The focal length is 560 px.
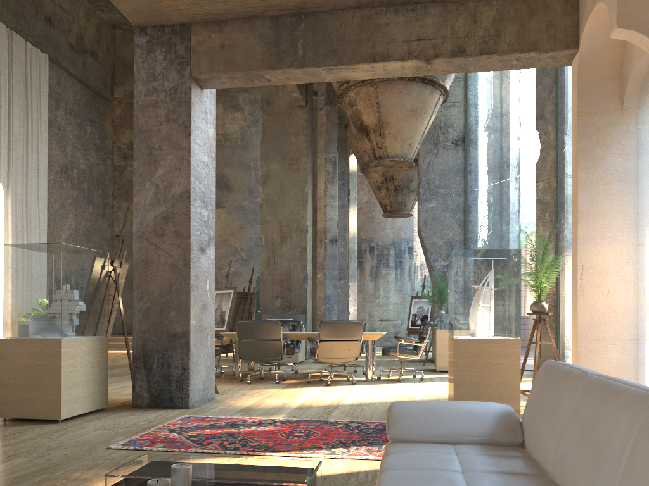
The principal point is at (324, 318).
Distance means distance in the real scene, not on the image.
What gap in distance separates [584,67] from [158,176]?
4.14 metres

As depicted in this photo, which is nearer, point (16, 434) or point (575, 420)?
point (575, 420)

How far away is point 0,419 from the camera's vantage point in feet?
16.1

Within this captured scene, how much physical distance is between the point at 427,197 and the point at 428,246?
1.03 m

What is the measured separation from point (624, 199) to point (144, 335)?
15.4ft

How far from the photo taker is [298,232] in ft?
40.9

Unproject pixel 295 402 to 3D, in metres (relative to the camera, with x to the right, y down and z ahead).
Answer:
(-0.32, 0.91, 6.03)

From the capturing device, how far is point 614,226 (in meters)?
4.98

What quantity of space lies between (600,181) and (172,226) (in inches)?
160

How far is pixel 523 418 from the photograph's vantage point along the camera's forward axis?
2.37 m

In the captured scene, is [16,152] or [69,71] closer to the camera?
[16,152]

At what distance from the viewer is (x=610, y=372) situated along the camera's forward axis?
498 cm

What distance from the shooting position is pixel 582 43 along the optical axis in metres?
4.94

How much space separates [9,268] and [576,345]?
160 ft

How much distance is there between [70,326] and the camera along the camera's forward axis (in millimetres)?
25878

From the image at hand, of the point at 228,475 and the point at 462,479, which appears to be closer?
the point at 462,479

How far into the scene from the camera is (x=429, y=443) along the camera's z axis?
235 cm

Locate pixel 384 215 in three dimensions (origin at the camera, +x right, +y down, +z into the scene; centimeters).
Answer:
(158, -271, 1466)

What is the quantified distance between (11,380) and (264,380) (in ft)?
12.8

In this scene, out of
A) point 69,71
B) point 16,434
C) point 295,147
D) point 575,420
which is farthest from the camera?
point 69,71

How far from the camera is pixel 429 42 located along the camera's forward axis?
17.0 ft

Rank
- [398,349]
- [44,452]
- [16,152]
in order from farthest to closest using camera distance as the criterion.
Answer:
1. [16,152]
2. [398,349]
3. [44,452]

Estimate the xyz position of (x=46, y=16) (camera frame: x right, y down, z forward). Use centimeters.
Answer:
(-829, -900, 1661)
